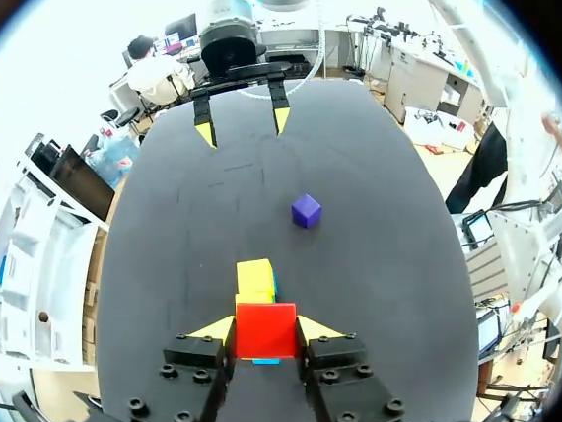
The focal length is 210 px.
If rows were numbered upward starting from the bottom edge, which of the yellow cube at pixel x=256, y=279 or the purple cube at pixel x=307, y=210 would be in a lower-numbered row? the yellow cube
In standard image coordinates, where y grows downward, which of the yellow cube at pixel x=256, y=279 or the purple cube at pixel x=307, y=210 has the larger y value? the yellow cube
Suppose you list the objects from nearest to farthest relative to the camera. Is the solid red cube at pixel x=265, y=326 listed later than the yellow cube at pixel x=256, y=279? no
